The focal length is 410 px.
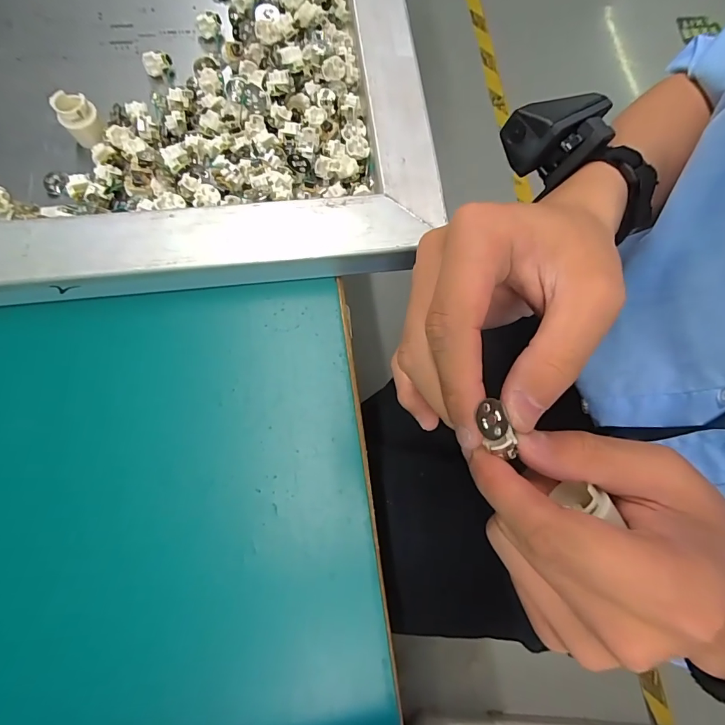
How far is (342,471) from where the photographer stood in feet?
0.728

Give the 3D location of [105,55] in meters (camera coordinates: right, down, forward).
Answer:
(-0.174, -0.208, 0.288)

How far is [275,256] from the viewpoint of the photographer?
22.7 cm

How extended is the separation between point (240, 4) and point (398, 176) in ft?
0.557

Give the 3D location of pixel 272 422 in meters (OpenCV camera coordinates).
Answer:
(-0.049, 0.033, 0.228)

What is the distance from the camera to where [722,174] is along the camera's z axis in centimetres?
21.6

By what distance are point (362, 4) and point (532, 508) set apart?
321 mm

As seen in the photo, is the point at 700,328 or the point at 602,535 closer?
the point at 602,535

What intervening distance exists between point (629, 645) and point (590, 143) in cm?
22.6

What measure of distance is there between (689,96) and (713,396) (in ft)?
0.671

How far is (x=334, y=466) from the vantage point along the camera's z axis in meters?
0.222

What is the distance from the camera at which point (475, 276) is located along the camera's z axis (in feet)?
0.482

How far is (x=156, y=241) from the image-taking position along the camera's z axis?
0.225 metres

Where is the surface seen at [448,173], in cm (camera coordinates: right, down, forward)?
(42.9, -94.2, 204.0)

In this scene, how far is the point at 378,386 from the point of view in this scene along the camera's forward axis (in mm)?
1077

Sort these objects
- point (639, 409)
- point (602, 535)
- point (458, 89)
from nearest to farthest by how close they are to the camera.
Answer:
point (602, 535) → point (639, 409) → point (458, 89)

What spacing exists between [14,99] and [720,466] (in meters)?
0.482

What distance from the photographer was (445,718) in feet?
2.594

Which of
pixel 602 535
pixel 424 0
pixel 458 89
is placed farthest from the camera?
pixel 458 89

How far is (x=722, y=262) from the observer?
233mm

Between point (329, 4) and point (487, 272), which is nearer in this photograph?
point (487, 272)

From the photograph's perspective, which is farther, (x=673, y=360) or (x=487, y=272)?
(x=673, y=360)

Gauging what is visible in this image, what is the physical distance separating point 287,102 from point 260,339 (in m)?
0.155
